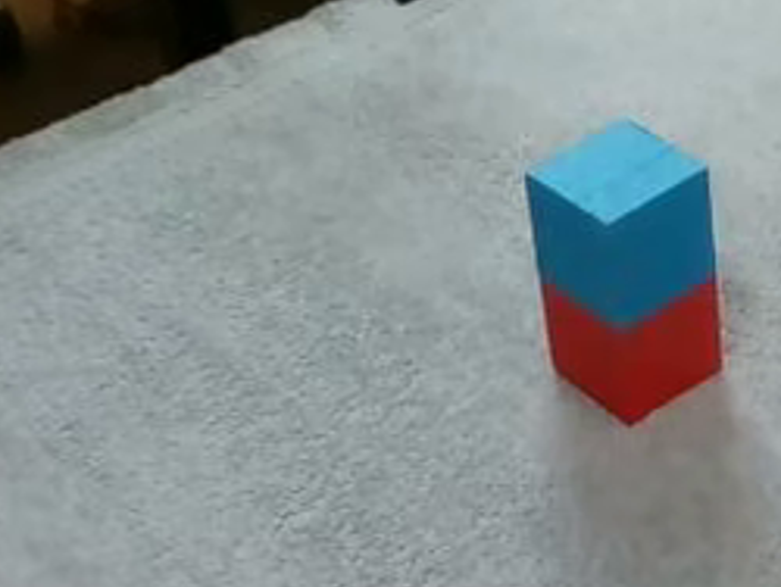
Would the blue cube at <623, 223> go between two walls 0.1 metres apart?
Answer:
Yes.
How far off is the blue cube at <623, 223> from whoever took this picture? Round it.
Answer:
0.54 metres.
